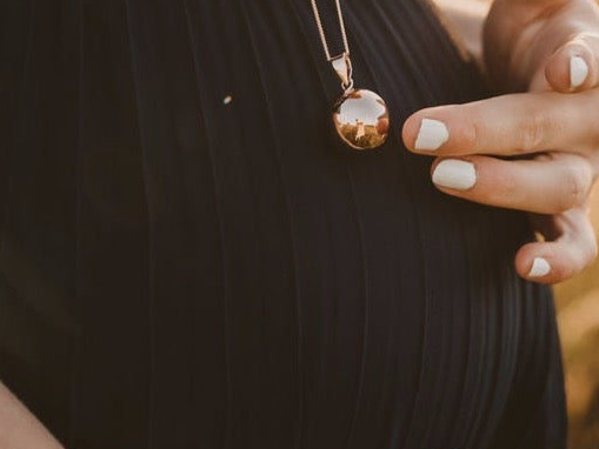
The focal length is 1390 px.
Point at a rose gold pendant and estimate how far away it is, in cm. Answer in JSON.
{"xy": [358, 111], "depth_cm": 39.1}
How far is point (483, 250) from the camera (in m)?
0.431
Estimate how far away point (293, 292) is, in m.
0.387
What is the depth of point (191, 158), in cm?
38.3
